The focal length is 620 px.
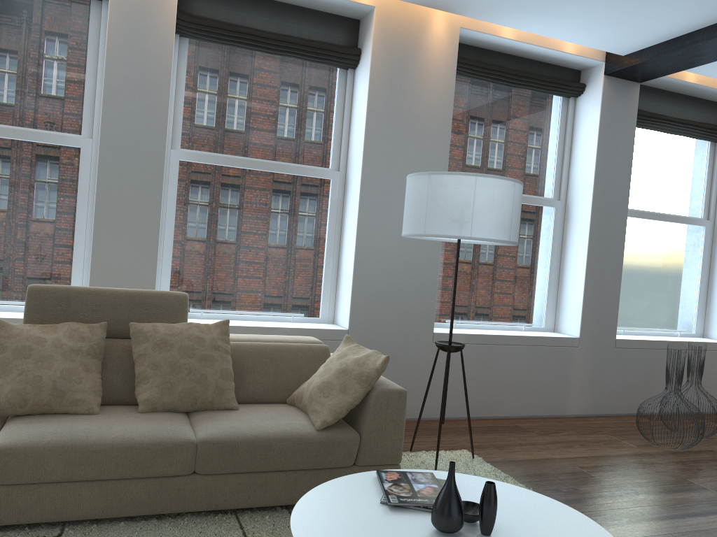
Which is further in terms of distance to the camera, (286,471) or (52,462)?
(286,471)

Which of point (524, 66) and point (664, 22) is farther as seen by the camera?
point (524, 66)

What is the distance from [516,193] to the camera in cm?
353

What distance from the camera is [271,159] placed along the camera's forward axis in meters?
4.60

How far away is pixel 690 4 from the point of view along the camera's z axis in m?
3.97

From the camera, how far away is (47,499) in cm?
249

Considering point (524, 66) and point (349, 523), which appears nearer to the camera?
point (349, 523)

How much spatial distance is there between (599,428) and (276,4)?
13.4 ft

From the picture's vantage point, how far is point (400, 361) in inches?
183

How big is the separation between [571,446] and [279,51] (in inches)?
138

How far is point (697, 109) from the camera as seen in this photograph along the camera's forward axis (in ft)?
19.6

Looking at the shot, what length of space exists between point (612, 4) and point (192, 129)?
295 centimetres

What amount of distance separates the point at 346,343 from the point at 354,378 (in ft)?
1.30

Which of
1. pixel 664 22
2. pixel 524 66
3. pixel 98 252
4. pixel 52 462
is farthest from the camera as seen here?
pixel 524 66

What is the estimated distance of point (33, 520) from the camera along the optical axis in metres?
2.48

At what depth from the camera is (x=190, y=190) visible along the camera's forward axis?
4.37 metres

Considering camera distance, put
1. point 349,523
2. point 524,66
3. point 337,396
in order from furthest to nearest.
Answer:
1. point 524,66
2. point 337,396
3. point 349,523

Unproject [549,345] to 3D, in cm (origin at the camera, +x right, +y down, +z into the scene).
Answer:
(158, 64, 514)

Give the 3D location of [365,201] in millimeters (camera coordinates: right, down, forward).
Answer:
(48, -484, 4490)

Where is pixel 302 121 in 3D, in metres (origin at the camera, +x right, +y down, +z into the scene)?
(-0.42, -1.11, 4.67)

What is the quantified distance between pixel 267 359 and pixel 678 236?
14.9 ft

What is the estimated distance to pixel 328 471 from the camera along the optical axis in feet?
9.60

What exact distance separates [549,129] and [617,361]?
212 centimetres
